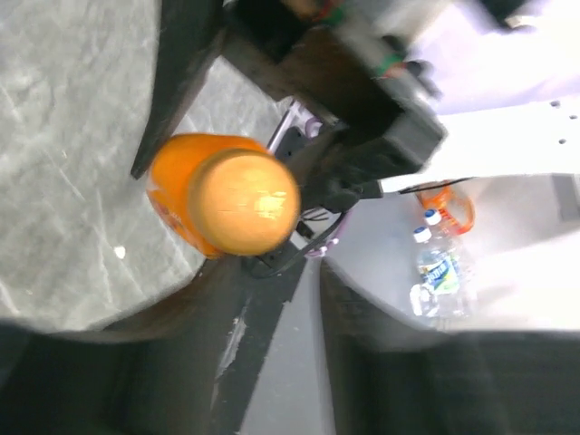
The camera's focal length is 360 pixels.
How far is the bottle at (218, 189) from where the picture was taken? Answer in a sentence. In camera coordinates, the bottle at (218, 189) has a depth of 5 inches.
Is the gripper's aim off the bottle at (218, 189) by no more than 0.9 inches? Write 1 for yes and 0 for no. 0
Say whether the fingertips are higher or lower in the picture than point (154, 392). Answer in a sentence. In the picture, the fingertips appear higher than point (154, 392).
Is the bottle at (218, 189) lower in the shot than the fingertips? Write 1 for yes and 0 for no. 0.
